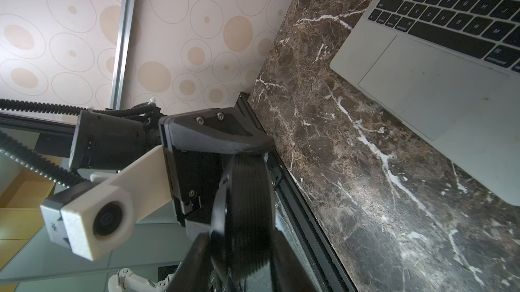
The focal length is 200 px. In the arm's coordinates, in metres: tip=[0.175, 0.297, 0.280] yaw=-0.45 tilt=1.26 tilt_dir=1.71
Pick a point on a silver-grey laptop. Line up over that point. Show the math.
Silver-grey laptop: pixel (427, 53)
Where the gripper would land: (251, 241)
Offset right in the image ≈ 0.051 m
Offset up in the image ≈ 0.203 m
Image right, in the arm's axes = (cos(yaw), sin(yaw)) = (cos(-0.45), sin(-0.45)) = (0.900, -0.435)
Image up, in the arm's axes = (-sin(yaw), cos(yaw)) = (0.435, 0.900)
Move = offset right * image right + offset up * image up = 0.051 * (0.900, -0.435) + 0.203 * (0.435, 0.900) = (0.134, 0.161) m
Target = tip + move = (0.175, 0.297) + (0.134, 0.161) = (0.309, 0.458) m
Distance to move = sqrt(0.134^2 + 0.161^2) = 0.209 m
Already lined up (within 0.02 m)? 0.209 >= 0.02, so no
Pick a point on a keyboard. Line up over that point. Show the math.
Keyboard: pixel (451, 0)
Where the gripper would land: (251, 241)
Offset right in the image ≈ 0.091 m
Offset up in the image ≈ 0.251 m
Image right, in the arm's axes = (cos(yaw), sin(yaw)) = (cos(-0.45), sin(-0.45)) = (0.900, -0.435)
Image up, in the arm's axes = (-sin(yaw), cos(yaw)) = (0.435, 0.900)
Move = offset right * image right + offset up * image up = 0.091 * (0.900, -0.435) + 0.251 * (0.435, 0.900) = (0.191, 0.186) m
Target = tip + move = (0.175, 0.297) + (0.191, 0.186) = (0.366, 0.483) m
Distance to move = sqrt(0.191^2 + 0.186^2) = 0.267 m
Already lined up (within 0.02 m)? 0.267 >= 0.02, so no
